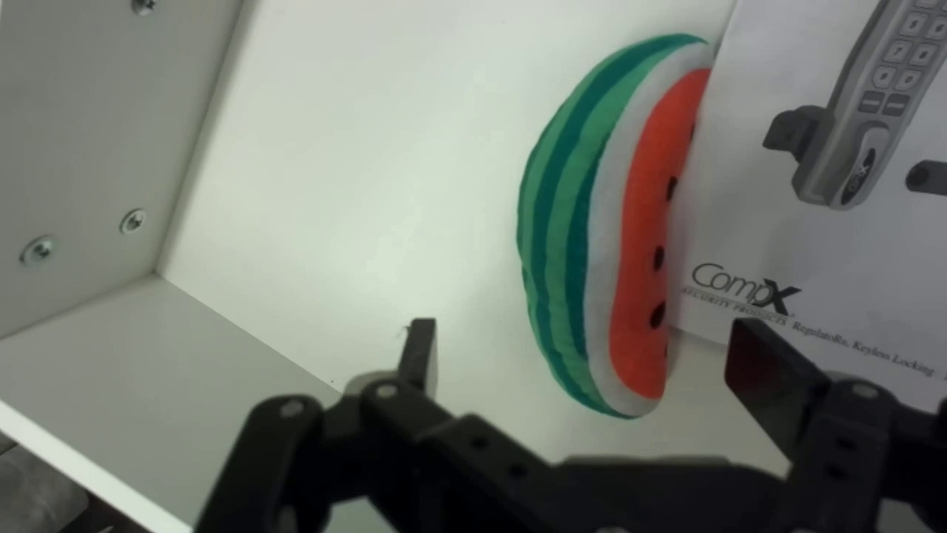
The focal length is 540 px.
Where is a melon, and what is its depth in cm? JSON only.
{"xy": [584, 223], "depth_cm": 15.1}
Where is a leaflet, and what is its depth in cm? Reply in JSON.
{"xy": [821, 229], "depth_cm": 18.6}
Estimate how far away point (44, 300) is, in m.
0.21
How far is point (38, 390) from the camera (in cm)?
19.7
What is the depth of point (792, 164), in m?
0.18
